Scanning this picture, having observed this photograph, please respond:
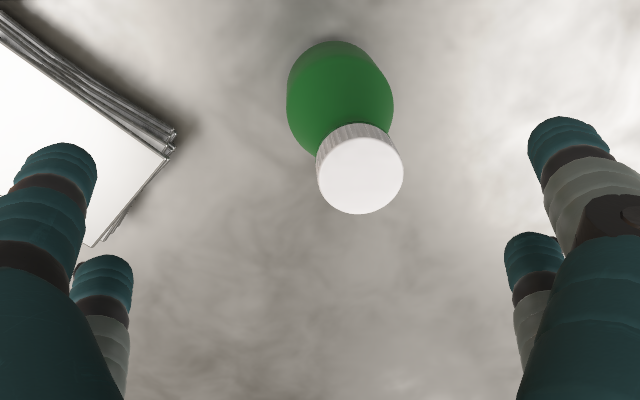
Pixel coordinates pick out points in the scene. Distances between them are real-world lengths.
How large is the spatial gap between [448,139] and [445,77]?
0.044 metres

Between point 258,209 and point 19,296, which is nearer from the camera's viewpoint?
point 19,296

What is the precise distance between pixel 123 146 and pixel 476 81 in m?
0.226

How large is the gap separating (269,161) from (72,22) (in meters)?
0.143

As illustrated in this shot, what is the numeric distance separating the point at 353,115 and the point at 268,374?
30.7 cm

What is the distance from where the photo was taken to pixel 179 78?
27.4 centimetres

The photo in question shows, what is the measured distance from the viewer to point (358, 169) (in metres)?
0.168

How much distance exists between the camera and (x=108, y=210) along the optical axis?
0.925ft

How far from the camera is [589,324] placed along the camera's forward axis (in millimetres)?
53

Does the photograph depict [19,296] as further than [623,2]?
No

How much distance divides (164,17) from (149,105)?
0.056 meters

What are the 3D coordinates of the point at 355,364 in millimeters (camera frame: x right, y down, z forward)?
(34, 156, 414)

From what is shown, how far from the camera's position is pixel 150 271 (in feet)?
1.138

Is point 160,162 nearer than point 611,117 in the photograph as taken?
Yes

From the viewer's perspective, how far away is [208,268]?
349 millimetres

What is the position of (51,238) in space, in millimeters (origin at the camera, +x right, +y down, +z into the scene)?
(-49, 7, 80)

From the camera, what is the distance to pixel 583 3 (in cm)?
26.6

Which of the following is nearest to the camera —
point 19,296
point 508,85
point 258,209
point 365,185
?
point 19,296

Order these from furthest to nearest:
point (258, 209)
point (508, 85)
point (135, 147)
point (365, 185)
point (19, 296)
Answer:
point (258, 209) > point (508, 85) > point (135, 147) > point (365, 185) > point (19, 296)

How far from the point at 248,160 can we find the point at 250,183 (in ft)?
0.059

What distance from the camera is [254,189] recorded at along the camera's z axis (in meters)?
0.316

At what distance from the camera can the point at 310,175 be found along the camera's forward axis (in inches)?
12.33

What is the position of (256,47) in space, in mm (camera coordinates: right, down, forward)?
(-39, -93, 268)
